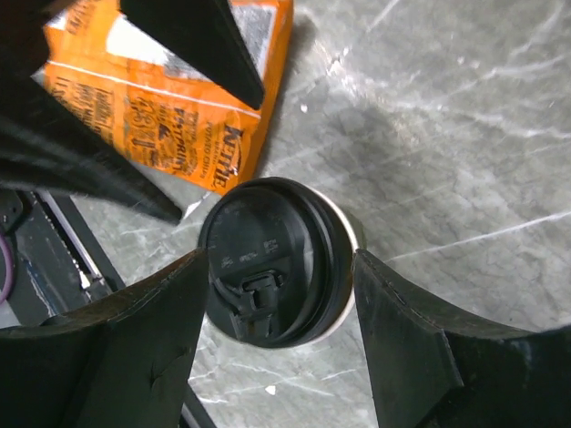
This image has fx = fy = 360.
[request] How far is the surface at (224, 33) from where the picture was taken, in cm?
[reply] 14.3
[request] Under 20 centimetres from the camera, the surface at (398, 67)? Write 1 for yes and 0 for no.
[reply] 0
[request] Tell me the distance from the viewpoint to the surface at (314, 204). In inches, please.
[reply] 6.9
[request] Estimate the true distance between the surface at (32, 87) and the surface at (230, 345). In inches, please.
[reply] 11.1
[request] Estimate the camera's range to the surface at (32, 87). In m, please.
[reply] 0.094
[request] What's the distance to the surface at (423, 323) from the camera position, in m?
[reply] 0.072
